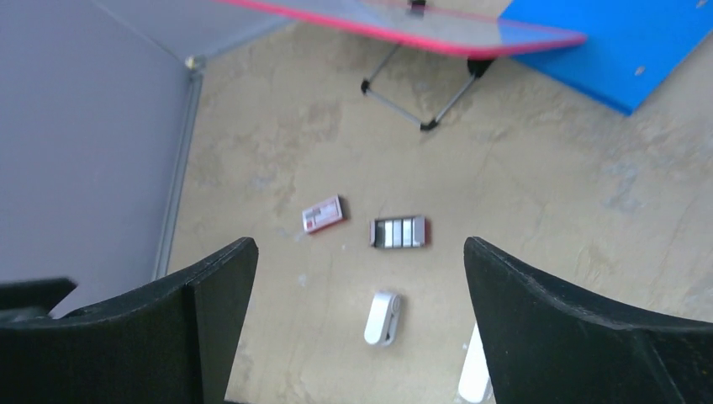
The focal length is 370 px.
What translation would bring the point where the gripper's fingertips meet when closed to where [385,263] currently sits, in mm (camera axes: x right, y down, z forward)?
(31, 58, 344)

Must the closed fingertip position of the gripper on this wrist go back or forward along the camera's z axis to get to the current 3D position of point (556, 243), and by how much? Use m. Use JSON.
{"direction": "forward", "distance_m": 0.250}

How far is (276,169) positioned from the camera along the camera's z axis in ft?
2.113

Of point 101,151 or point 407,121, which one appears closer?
point 407,121

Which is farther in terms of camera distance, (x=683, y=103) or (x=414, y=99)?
(x=414, y=99)

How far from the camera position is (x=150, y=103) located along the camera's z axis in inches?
32.71

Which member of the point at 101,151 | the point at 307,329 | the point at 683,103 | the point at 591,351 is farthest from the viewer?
the point at 101,151

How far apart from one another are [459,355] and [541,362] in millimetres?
362

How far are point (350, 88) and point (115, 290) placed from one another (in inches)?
23.72

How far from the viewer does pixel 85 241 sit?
683mm

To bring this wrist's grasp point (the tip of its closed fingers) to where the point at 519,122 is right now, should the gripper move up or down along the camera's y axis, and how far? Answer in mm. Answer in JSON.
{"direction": "up", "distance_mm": 123}

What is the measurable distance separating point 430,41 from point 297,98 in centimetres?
46.8

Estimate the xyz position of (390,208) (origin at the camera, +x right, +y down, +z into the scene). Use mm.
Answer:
(38, 0, 512)

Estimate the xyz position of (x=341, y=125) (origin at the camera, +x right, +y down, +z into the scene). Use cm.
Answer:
(-3.5, -13.4, 59.7)

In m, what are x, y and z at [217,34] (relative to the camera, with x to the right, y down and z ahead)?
(-0.337, -0.399, 0.835)

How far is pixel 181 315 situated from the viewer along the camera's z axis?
0.292 ft

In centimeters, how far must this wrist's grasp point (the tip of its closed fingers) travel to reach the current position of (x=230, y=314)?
5.5

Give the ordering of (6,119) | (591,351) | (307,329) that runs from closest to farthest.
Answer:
(591,351) < (307,329) < (6,119)

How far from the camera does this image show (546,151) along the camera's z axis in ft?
1.412

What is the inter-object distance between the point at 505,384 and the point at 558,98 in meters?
0.427

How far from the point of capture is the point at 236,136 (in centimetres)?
72.4

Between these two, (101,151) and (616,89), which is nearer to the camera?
(616,89)

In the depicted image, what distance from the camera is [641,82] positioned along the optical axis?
0.383 m

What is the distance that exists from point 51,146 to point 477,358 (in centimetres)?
78.7

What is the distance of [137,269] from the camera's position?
760 millimetres

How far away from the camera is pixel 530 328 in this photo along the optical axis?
0.092 metres

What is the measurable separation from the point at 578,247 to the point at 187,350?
0.404 metres
